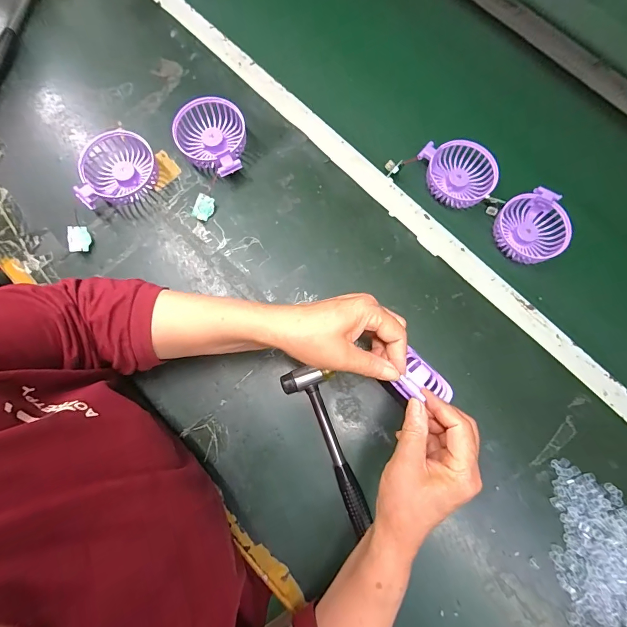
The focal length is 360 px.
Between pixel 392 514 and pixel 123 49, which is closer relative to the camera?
pixel 392 514

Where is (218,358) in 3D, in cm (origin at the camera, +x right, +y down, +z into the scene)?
(-11.3, 5.4, 43.1)

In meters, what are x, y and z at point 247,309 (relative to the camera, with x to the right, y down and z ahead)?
(-0.058, -0.003, 0.315)

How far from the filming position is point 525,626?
1.217 feet

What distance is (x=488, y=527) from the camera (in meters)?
0.392

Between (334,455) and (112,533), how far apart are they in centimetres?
23.0

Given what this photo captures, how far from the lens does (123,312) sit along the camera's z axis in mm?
327

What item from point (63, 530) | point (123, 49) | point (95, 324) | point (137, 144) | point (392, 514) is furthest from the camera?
point (123, 49)

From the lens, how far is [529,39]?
1.879ft

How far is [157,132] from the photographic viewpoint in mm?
500

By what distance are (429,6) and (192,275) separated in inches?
24.08

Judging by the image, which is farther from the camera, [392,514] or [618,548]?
[618,548]

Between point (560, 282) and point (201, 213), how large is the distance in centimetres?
49.1

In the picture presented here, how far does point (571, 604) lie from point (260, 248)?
518 mm

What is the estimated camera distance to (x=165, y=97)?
19.71 inches

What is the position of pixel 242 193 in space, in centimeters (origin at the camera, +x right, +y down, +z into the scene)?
(-9.3, -15.7, 47.3)

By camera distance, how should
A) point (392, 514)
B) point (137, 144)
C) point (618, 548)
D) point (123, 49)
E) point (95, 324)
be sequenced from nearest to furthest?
point (392, 514) < point (95, 324) < point (618, 548) < point (137, 144) < point (123, 49)

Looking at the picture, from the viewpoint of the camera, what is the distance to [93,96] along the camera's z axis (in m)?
0.504

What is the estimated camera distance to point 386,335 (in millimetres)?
315

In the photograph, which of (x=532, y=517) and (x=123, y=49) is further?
(x=123, y=49)

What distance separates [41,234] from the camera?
0.463 m

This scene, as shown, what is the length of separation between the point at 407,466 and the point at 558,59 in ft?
2.181

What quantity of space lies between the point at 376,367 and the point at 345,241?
0.653ft
